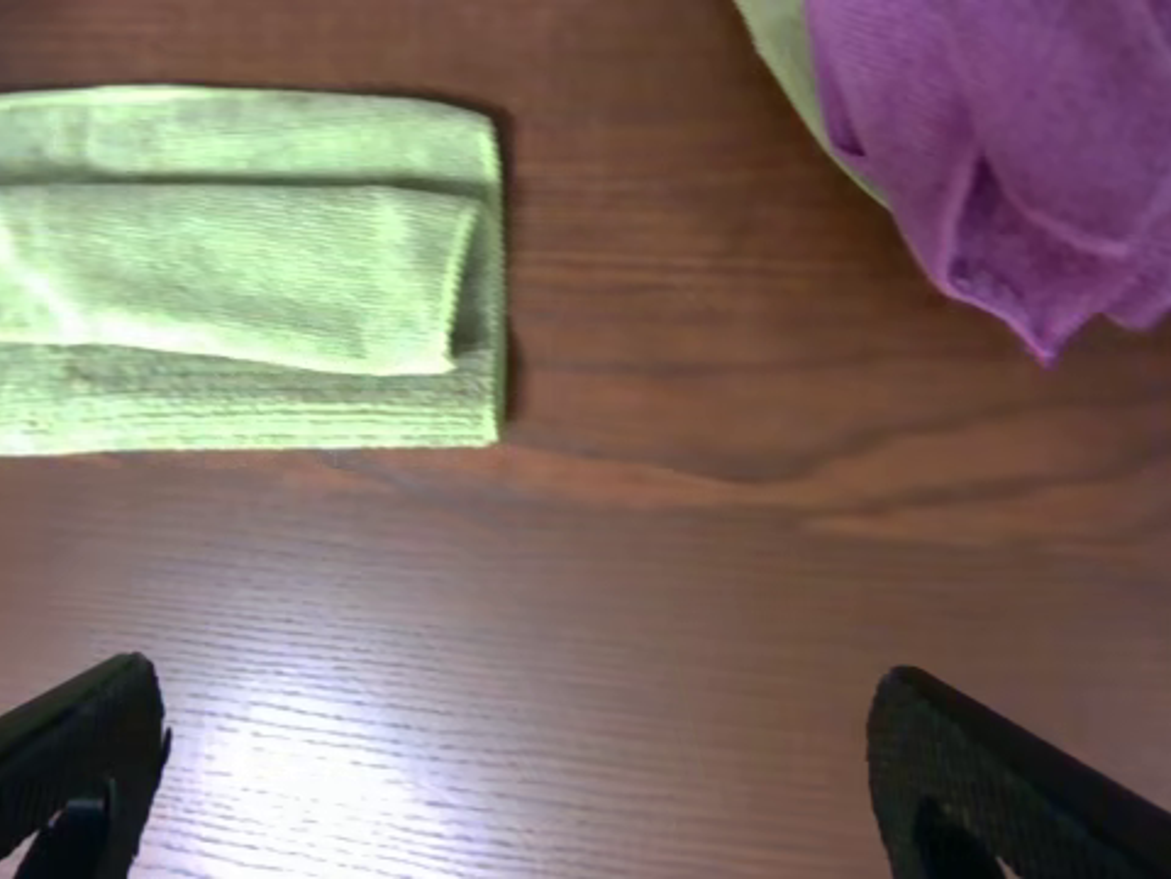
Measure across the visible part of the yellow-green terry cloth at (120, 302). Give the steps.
Physical span ≈ 13.2 cm
Endpoints: (120, 89), (120, 450)
Span in the image = 450 - 89 = 361 px
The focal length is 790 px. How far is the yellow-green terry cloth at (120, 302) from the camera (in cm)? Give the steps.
Depth = focal length × physical span / span in the image = 790 × 13.2 / 361 = 28.9 cm
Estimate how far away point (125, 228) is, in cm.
26.4
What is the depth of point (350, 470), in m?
0.281
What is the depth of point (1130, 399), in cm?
25.2
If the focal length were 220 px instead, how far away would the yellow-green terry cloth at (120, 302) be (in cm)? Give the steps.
Depth = focal length × physical span / span in the image = 220 × 13.2 / 361 = 8.0 cm
